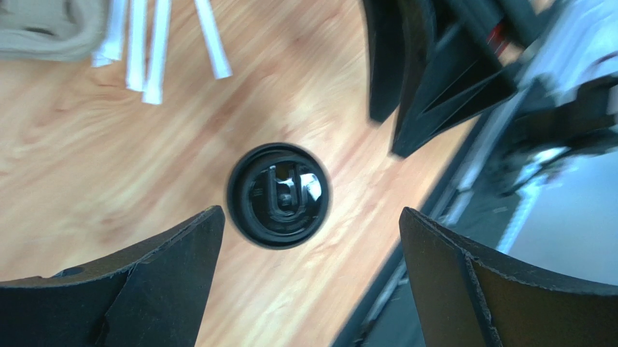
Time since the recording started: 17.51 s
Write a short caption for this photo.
Round black object on a wooden surface
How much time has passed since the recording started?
17.51 s
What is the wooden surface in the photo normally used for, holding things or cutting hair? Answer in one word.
holding
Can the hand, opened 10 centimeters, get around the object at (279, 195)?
Yes
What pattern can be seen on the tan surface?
wood grain
